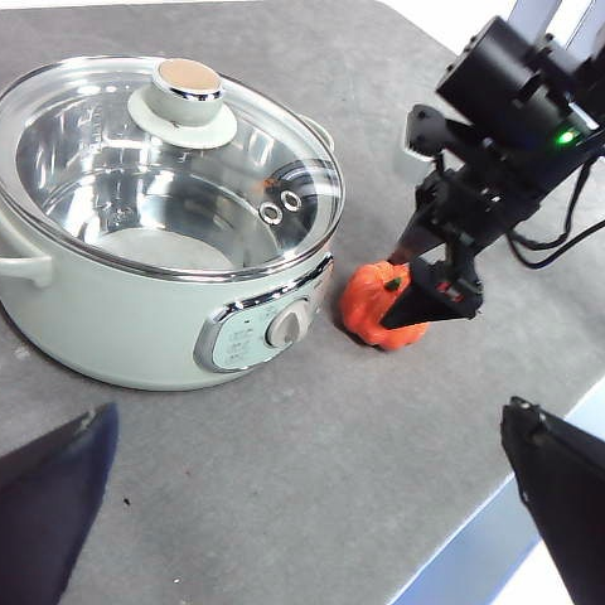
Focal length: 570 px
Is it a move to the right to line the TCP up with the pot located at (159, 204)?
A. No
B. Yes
A
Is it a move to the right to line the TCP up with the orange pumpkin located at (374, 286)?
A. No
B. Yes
B
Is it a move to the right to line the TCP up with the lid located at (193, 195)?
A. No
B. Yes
A
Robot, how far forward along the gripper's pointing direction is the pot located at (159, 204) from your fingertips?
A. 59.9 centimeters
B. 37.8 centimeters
B
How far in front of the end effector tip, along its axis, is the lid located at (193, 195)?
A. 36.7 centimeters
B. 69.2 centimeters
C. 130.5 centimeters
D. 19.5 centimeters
A
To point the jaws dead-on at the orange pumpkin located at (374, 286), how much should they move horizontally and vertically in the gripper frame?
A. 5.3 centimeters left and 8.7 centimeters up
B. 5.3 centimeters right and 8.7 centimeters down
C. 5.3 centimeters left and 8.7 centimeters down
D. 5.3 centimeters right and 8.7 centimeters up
B
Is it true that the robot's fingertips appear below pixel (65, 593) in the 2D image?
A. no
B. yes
A
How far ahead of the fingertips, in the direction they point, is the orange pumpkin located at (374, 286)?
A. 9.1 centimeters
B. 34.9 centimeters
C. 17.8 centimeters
B
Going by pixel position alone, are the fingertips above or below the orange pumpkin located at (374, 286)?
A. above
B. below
B
